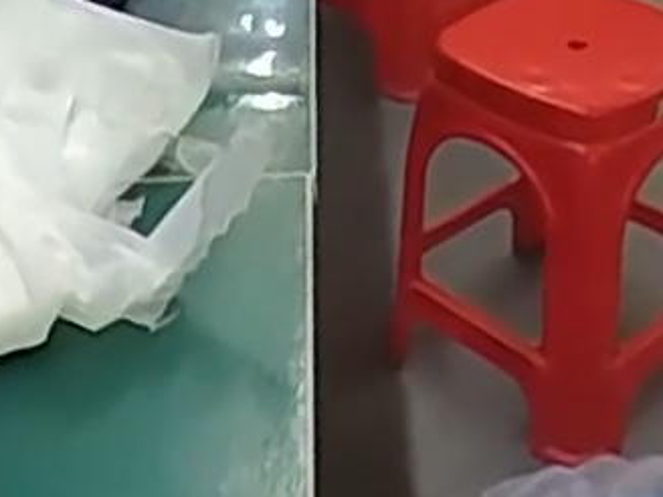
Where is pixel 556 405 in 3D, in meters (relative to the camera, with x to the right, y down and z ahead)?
(0.256, 0.176, 1.602)

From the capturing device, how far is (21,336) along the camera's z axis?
0.596m

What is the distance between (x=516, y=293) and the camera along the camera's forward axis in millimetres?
1944

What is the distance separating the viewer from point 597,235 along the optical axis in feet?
4.934

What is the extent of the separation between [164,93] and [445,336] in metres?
1.009

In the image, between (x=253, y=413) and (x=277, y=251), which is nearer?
(x=253, y=413)

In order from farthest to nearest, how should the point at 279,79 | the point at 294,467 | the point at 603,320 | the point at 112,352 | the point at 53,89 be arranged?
the point at 603,320, the point at 279,79, the point at 53,89, the point at 112,352, the point at 294,467

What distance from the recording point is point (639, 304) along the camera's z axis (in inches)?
71.34

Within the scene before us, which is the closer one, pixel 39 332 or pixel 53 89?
pixel 39 332

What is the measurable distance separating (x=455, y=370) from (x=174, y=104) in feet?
3.317

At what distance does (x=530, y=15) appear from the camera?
1.537m

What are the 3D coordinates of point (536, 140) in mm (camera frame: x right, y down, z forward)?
(213, -113, 1447)

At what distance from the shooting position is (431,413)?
165.3 cm

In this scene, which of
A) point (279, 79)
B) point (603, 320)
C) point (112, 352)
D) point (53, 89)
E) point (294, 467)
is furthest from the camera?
point (603, 320)

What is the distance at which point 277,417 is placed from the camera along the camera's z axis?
59.2 centimetres

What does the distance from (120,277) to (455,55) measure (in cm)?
95.3

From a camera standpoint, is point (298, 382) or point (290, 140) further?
point (290, 140)

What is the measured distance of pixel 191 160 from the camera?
714mm

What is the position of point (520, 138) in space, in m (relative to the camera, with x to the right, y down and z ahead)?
(0.200, -0.117, 1.475)

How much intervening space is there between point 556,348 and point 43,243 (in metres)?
1.045

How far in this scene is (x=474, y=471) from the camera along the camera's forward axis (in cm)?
158.4

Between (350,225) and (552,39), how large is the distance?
2.086 feet

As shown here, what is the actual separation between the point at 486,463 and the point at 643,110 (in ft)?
1.437
